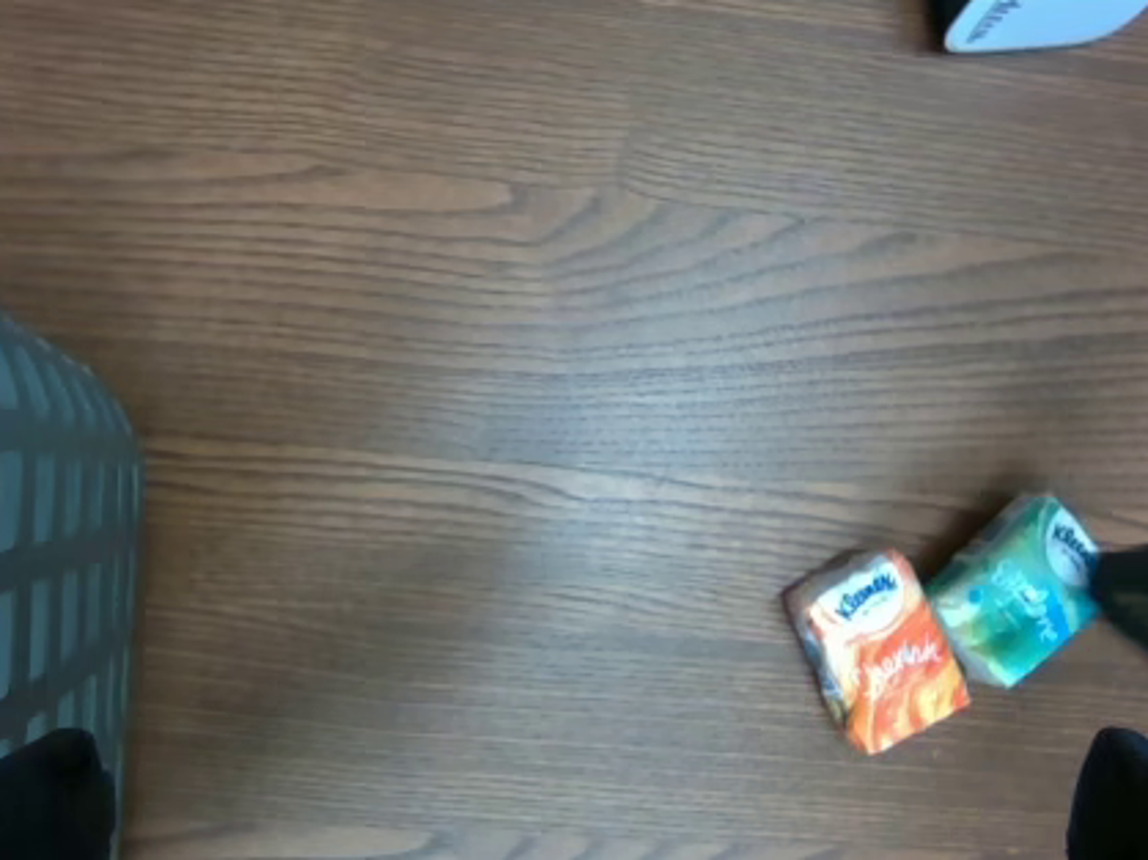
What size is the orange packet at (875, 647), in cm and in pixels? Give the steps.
Physical span ≈ 7.6 cm
Edges: (840, 564), (911, 731)
Span in the image = sqrt((911 - 840)^2 + (731 - 564)^2) = 181 px
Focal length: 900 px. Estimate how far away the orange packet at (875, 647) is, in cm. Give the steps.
Distance from the camera = focal length * physical span / span in the image = 900 * 7.6 / 181 = 37.8 cm
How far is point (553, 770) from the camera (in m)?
0.39
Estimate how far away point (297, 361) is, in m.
0.39
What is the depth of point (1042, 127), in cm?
41.7
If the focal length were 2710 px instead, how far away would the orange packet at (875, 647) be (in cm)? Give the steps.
Distance from the camera = focal length * physical span / span in the image = 2710 * 7.6 / 181 = 113.8 cm
